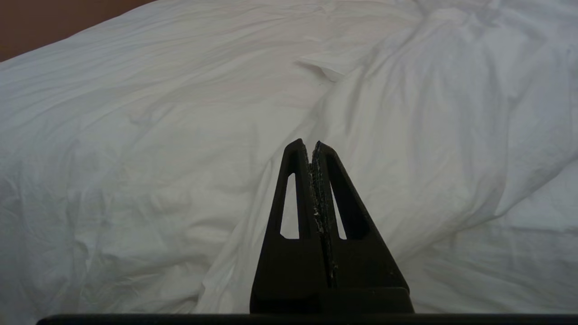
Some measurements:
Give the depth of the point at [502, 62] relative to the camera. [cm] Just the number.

36.6

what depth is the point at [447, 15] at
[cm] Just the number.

53.1

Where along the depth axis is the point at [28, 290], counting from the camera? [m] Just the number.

0.471

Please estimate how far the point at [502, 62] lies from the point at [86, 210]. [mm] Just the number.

600

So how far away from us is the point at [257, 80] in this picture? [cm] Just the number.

56.4

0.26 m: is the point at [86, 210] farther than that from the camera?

Yep

